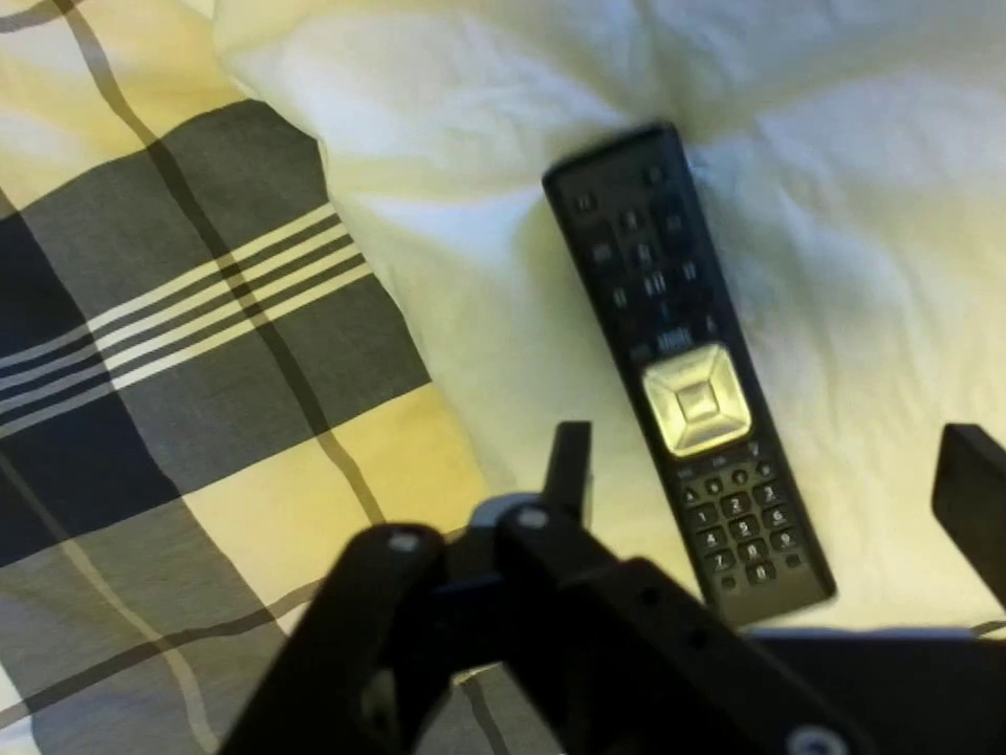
Before the grasp: does the black remote fit within a 10 centimeters grip aperture?

yes

For this image, determine the depth of the black remote. (in centimetres) Tell me briefly.

Depth: 27.0 centimeters.

Can u tell how long the black remote is
(in centimetres) Answer in a sentence.

It's 19.5 centimeters long.

